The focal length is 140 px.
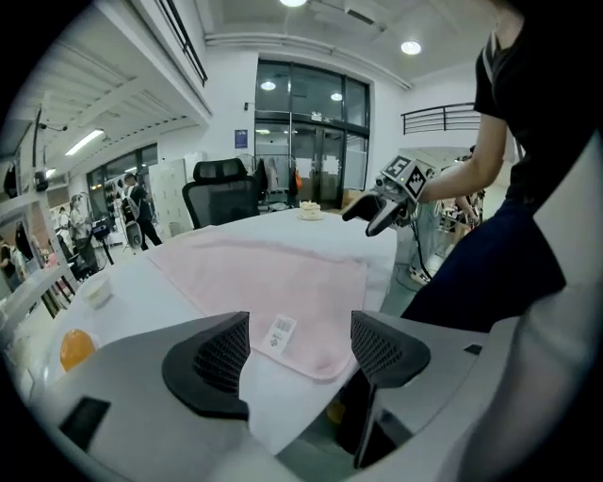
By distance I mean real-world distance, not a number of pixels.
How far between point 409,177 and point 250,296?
38.4cm

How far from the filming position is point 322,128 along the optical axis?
3505mm

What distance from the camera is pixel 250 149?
3015mm

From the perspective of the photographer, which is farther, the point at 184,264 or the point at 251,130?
the point at 251,130

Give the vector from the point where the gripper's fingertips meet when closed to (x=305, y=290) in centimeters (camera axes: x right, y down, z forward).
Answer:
(0.0, 4.4, 16.2)

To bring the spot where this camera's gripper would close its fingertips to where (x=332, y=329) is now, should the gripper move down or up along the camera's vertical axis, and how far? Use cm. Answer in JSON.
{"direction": "down", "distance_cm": 8.2}

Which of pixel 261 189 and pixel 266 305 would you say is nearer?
pixel 266 305

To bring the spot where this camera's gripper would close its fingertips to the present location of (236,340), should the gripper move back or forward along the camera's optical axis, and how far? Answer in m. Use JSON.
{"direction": "back", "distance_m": 0.042}

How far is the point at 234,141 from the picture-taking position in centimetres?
281.2

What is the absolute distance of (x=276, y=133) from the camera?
10.501 feet

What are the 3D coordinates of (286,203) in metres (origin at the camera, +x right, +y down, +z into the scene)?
(-0.422, -1.091, 4.019)

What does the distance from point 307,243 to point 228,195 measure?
75.1 centimetres

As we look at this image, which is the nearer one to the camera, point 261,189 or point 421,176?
point 421,176

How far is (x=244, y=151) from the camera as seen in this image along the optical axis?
2983mm

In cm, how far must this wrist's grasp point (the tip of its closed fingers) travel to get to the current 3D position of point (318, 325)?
12.2

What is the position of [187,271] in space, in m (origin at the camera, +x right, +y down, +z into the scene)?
(-0.290, 0.077, 0.299)

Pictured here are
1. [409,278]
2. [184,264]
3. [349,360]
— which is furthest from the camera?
[409,278]

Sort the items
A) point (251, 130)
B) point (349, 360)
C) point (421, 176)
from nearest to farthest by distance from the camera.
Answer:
point (349, 360), point (421, 176), point (251, 130)

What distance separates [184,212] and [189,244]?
3.26 m

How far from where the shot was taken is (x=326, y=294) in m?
0.26

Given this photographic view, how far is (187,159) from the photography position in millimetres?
2401

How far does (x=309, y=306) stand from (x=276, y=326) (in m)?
0.07

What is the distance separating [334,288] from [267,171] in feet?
11.84

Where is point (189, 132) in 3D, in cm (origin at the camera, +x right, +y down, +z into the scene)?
(-264.0, -259.1, 232.8)

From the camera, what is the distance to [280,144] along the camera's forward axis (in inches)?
131.90

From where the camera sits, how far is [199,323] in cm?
5.7

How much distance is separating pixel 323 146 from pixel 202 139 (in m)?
3.28
